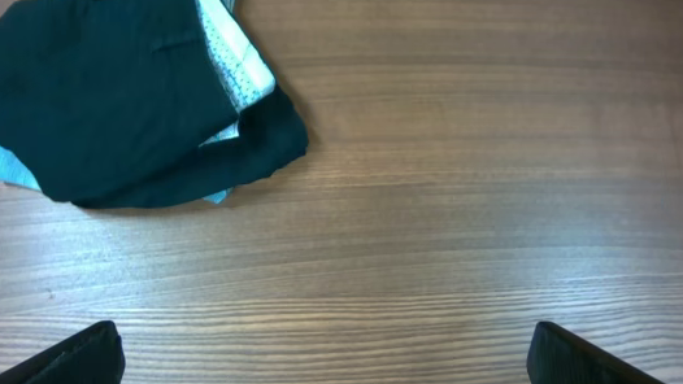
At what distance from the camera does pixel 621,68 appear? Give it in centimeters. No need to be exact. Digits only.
56

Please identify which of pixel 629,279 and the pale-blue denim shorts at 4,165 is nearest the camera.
pale-blue denim shorts at 4,165

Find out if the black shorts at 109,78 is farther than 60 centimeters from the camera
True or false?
false

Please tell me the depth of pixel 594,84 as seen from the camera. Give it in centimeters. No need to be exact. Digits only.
55

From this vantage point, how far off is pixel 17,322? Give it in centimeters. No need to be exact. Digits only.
39

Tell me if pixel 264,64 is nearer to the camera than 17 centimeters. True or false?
false

